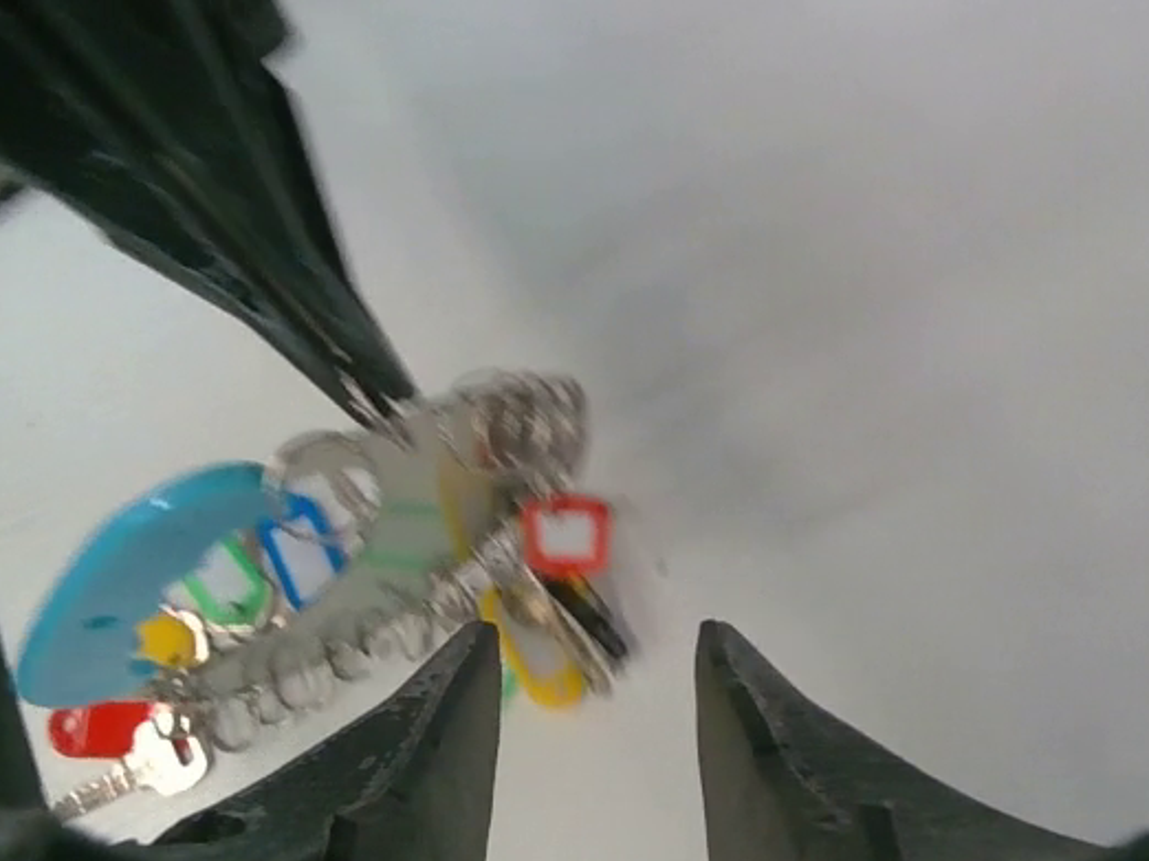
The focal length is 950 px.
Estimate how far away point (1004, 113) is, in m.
0.40
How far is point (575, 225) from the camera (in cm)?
38.6
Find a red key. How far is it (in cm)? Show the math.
Pixel: (89, 732)
Edge pixels: (49, 729), (135, 729)
Size in the image = 135 - 49 = 86 px
Real size ≈ 2.8 cm
Depth = focal length · real size / size in the image = 950 · 2.8 / 86 = 30.9 cm
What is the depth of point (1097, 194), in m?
0.39
